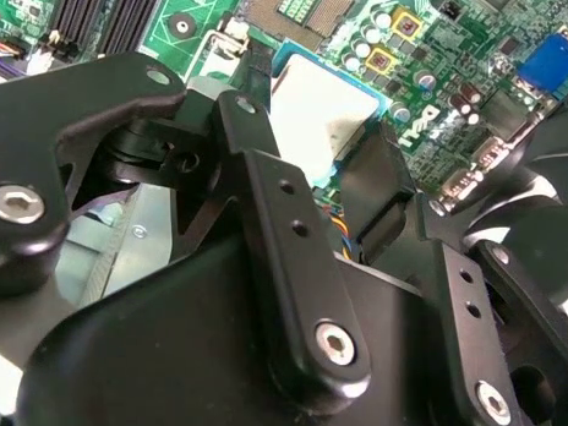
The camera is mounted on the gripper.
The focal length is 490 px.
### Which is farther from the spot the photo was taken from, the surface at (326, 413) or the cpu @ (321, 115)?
cpu @ (321, 115)

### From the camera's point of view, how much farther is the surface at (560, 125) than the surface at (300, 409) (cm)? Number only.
11.2

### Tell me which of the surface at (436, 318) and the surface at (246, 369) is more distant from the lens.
surface at (436, 318)

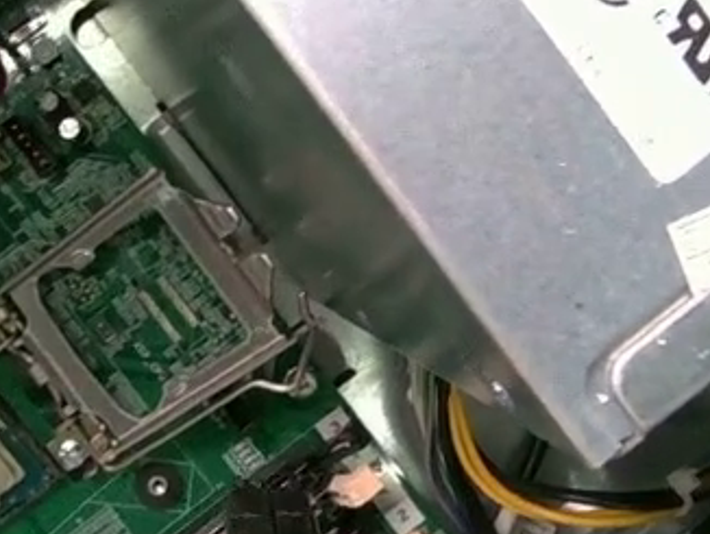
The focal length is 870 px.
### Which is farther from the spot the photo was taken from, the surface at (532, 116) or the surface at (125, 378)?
surface at (125, 378)

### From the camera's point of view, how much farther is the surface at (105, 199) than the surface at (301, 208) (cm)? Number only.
7.7

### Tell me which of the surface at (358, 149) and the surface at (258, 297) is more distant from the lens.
surface at (258, 297)

